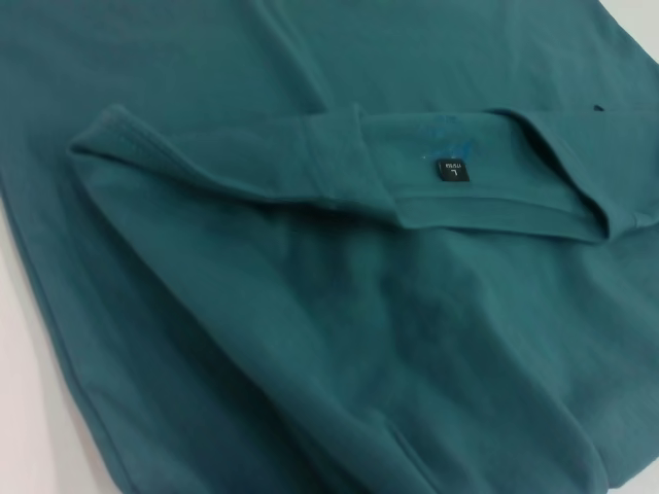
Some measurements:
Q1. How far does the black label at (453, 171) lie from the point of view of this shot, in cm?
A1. 32.3

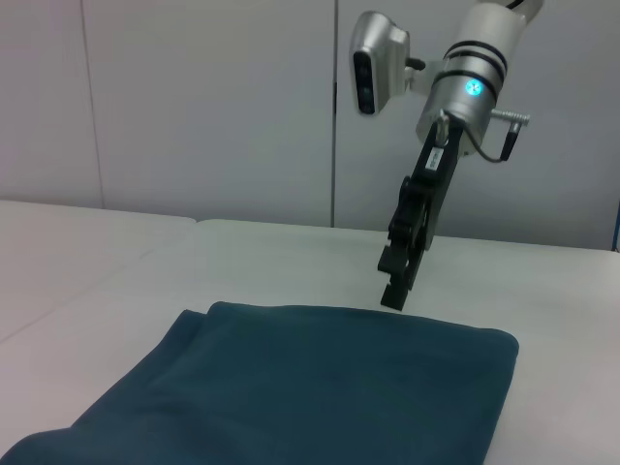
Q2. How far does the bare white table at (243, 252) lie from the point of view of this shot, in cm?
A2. 73.8

